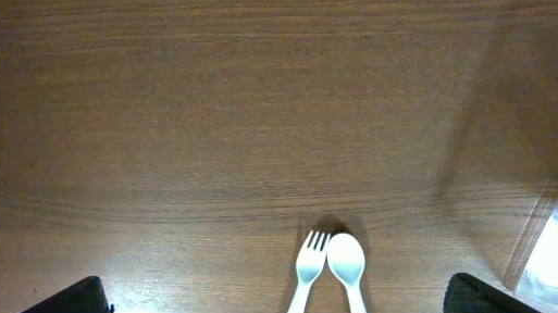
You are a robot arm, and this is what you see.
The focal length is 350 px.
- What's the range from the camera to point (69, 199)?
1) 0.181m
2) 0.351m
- 2
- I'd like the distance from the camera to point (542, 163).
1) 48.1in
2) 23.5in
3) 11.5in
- 3
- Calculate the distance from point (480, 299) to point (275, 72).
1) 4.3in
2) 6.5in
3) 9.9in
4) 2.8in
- 3
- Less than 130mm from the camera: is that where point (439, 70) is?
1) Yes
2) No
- 2
